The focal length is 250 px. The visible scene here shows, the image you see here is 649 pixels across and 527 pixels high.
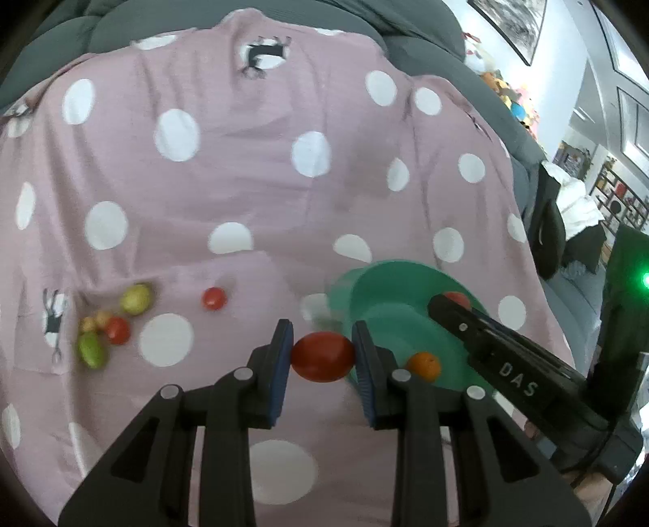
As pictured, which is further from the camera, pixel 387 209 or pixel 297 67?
pixel 387 209

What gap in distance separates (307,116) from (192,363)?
34.8 centimetres

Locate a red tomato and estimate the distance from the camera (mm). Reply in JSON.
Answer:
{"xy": [323, 357], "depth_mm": 102}

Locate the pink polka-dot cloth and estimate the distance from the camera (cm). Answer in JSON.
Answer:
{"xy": [252, 170], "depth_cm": 32.1}

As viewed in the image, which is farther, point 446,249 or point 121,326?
point 446,249

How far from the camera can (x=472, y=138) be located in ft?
1.472

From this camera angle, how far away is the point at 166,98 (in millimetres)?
218

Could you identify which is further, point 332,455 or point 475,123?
point 475,123

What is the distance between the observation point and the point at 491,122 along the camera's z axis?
0.633 m

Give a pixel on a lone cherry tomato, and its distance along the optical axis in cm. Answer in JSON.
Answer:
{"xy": [214, 298], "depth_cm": 27.0}

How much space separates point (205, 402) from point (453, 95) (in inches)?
28.99

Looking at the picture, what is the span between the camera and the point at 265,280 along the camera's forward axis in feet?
1.001

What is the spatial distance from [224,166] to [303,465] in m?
0.358

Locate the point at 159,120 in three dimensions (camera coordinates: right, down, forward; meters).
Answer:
(-0.213, -0.187, 0.227)

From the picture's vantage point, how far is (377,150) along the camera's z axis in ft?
1.306

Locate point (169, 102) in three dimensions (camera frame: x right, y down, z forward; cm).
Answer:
(-20.0, -21.0, 22.2)

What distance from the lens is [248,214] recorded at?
361 mm

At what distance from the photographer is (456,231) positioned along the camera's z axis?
446 millimetres

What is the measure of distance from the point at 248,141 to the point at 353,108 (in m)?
0.171

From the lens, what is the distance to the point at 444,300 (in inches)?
5.92
